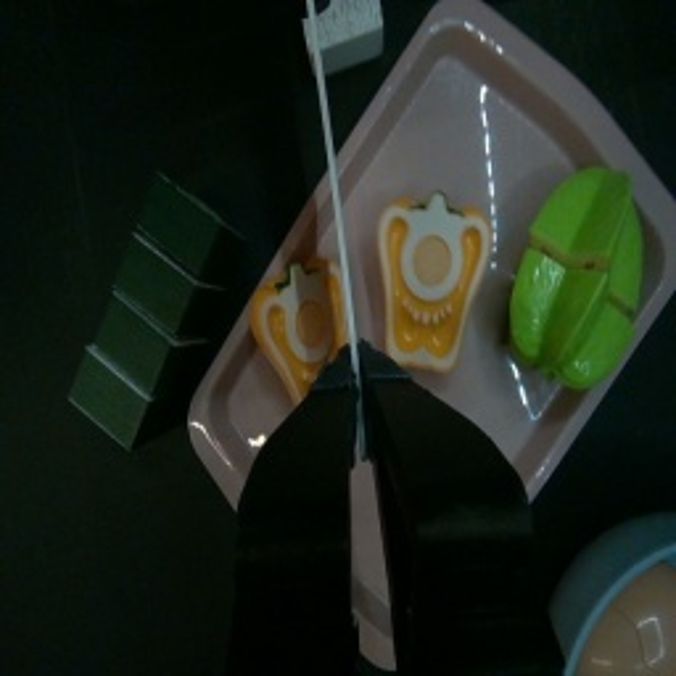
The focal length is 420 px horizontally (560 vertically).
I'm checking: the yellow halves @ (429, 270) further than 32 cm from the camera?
no
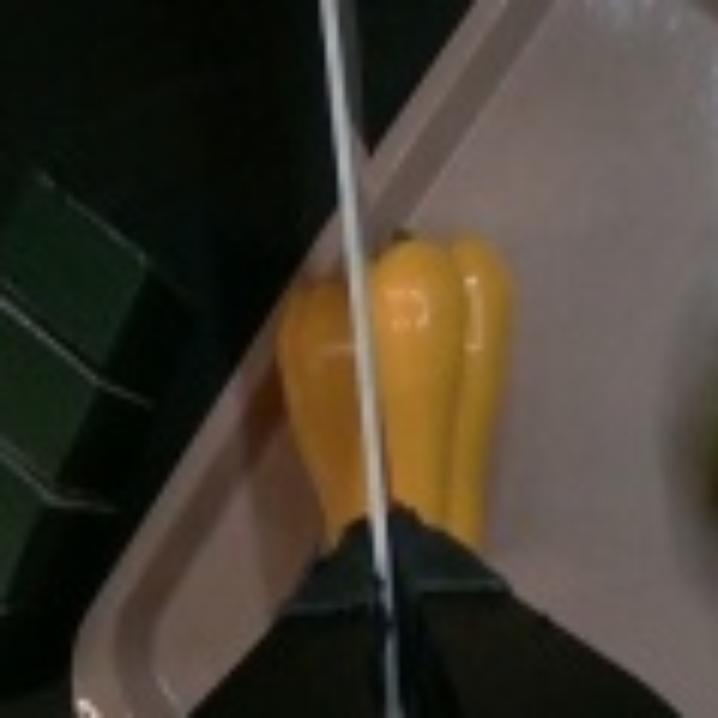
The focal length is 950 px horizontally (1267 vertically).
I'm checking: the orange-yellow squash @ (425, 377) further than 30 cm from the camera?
no
